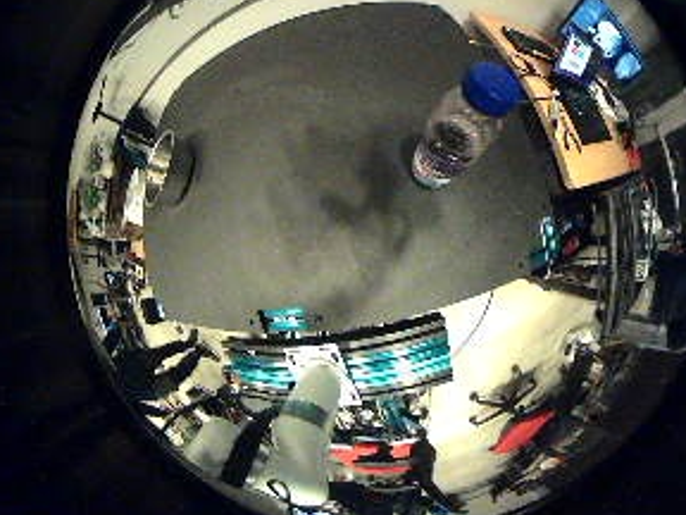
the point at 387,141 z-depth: 26.0 cm
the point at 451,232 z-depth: 25.3 cm
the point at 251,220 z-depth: 32.4 cm
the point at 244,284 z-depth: 33.9 cm
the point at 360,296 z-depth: 29.3 cm
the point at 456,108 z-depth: 8.6 cm
